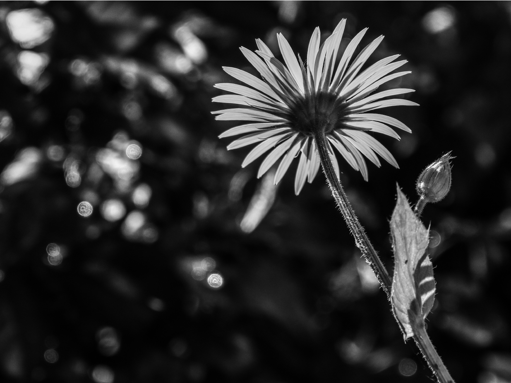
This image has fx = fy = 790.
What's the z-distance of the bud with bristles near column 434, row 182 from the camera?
21.4 centimeters
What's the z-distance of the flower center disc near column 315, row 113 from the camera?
20.9 centimeters
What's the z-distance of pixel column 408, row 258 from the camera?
19.6 centimeters
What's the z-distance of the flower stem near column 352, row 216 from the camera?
18.1 centimeters
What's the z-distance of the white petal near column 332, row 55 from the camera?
21.6 centimeters
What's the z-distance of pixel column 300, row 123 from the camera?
21.3 centimeters
